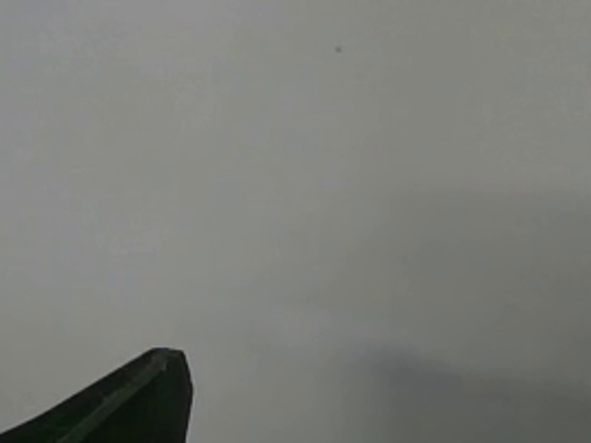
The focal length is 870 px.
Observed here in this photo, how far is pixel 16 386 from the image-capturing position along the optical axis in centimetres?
30.4

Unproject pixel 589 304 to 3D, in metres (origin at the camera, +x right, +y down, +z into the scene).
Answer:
(0.070, 0.020, 0.199)

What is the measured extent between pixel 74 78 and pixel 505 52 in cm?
14.3

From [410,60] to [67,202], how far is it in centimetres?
12.6

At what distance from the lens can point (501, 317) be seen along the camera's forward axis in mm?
211

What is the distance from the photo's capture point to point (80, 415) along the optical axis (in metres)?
0.114

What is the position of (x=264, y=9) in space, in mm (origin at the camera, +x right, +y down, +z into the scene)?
(-8, -59, 248)

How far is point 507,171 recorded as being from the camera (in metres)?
0.210

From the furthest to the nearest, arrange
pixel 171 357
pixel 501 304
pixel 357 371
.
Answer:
pixel 357 371 > pixel 501 304 > pixel 171 357

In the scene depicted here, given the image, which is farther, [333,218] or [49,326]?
[49,326]

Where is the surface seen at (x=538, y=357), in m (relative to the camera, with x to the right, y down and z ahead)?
(0.059, 0.033, 0.206)

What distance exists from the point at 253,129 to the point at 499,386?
0.325 feet

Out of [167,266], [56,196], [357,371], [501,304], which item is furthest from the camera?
[56,196]

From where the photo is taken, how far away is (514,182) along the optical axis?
20.9 cm

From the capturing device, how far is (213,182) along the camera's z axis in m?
0.258

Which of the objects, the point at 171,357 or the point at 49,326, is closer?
the point at 171,357

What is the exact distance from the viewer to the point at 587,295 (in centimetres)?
20.0

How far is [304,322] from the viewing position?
24.2 cm

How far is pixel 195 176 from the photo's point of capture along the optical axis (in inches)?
10.31

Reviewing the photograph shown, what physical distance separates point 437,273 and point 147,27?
119mm

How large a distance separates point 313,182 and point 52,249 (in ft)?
0.331

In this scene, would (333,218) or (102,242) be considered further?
(102,242)

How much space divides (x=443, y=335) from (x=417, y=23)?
8.0cm
